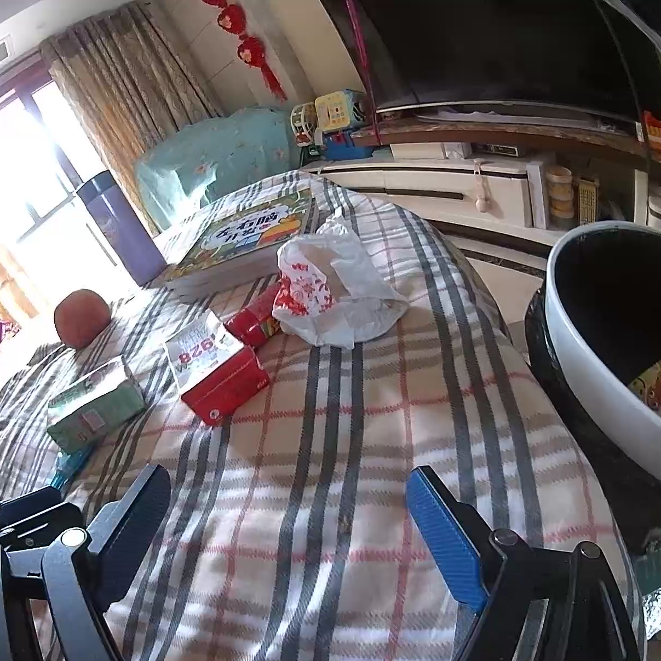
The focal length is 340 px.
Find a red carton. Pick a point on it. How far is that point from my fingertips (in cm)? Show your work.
Where the fingertips would meet: pixel (288, 468), depth ≈ 12.9 cm
Red carton: pixel (216, 372), depth ≈ 18.8 cm
Forward = object depth - fingertip depth = 18.8 - 12.9 = 5.9 cm
Right of the fingertips ≈ -4.0 cm
Down from the fingertips ≈ -3.8 cm
Total distance = √(forward² + right² + down²) = √(5.9² + (-4.0)² + (-3.8)²) = 8.1 cm
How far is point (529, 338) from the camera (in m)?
0.164
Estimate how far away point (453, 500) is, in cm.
8.6
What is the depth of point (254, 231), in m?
0.364
